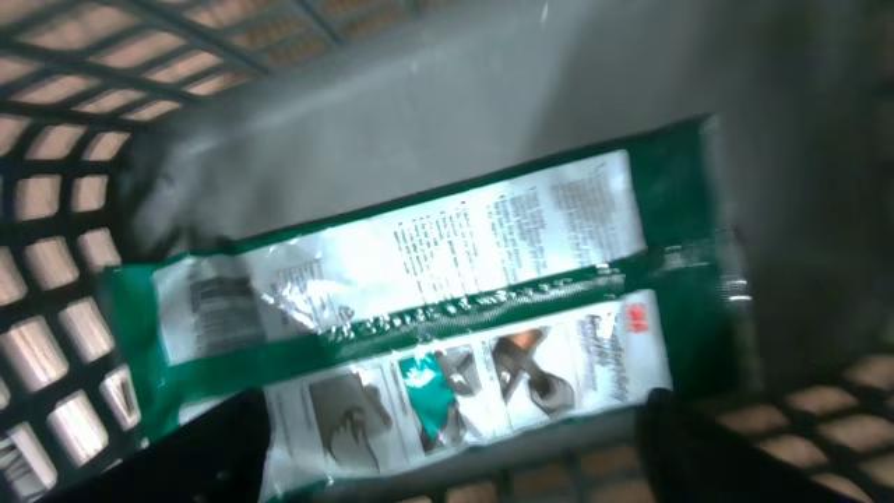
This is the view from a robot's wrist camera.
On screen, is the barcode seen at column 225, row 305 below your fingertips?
no
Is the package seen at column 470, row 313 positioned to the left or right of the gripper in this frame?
right
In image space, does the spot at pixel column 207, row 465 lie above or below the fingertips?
below
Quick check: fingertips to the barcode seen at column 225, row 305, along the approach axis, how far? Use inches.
4.5 inches
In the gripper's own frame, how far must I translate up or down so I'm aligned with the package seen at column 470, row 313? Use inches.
down 2.2 inches
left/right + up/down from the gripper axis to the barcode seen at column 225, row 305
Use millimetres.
left 109 millimetres / down 48 millimetres
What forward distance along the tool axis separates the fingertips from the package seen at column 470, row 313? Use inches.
4.7 inches
